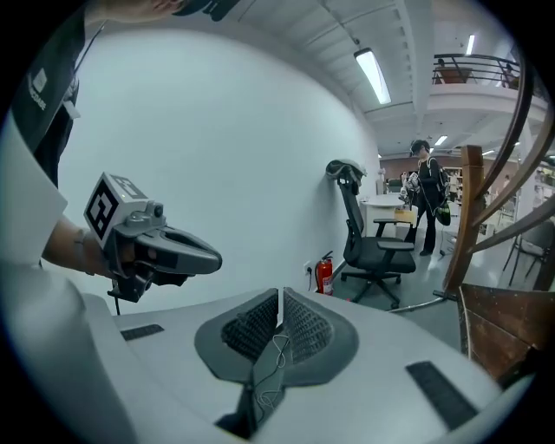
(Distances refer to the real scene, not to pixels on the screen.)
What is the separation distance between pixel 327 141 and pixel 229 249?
1278 mm

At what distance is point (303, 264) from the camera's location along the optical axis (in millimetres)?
1026

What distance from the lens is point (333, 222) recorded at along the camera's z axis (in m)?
1.28

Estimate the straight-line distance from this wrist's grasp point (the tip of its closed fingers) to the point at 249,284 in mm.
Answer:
707

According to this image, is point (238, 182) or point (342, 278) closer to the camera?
point (238, 182)

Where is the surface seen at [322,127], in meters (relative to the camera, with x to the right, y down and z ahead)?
(0.419, -0.904, 1.060)

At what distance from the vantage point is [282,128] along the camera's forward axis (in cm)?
77.3

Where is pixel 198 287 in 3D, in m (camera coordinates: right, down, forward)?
(-0.376, 0.306, 0.525)

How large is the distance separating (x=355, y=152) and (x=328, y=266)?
5.449 ft

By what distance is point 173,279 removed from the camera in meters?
0.14

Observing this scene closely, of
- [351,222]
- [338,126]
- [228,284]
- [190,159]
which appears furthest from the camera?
[338,126]

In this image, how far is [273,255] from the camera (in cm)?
82.0

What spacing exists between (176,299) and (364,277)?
153.2cm

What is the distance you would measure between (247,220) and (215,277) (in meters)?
0.34

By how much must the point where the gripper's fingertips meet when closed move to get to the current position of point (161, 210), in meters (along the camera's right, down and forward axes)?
(-0.171, -0.072, 0.055)

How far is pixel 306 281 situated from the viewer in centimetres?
107.3

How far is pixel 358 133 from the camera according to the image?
5.787ft

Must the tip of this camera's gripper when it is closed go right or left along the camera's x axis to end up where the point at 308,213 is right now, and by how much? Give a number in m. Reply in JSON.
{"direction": "right", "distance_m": 0.241}

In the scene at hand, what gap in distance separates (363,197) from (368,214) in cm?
49.8

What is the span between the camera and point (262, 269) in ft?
2.53

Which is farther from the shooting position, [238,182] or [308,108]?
[308,108]

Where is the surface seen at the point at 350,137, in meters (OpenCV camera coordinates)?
(1.019, -1.197, 1.516)

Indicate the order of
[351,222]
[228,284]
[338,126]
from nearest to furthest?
[228,284]
[351,222]
[338,126]

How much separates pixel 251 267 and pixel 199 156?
631mm

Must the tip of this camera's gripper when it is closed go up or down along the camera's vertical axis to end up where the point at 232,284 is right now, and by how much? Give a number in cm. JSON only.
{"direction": "down", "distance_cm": 27.9}

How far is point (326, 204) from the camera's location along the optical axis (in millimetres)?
1162

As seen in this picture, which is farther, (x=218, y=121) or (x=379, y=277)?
(x=379, y=277)
